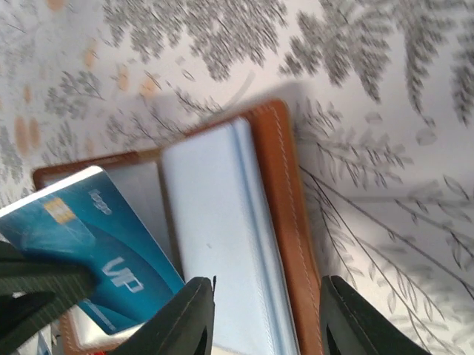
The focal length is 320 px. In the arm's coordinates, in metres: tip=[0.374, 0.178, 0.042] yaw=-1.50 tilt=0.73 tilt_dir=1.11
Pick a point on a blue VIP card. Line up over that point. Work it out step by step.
Blue VIP card: at (74, 223)
Going straight down, the gripper lands at: (313, 268)
Error right in the picture ≈ -0.093 m
Error up in the picture ≈ 0.012 m
Picture right, in the arm's axes = (cos(yaw), sin(yaw)) = (cos(-1.50), sin(-1.50)) = (0.071, -0.997)
Picture up, in the arm's axes = (-sin(yaw), cos(yaw)) = (0.997, 0.071)
Move = error right × picture right + error up × picture up = -0.093 × (0.071, -0.997) + 0.012 × (0.997, 0.071) = (0.005, 0.094) m
Target = tip + move = (0.374, 0.178) + (0.005, 0.094) = (0.379, 0.272) m
Distance to move = √(0.005² + 0.094²) = 0.094 m
Already lined up (within 0.02 m)? 0.094 ≥ 0.02, so no
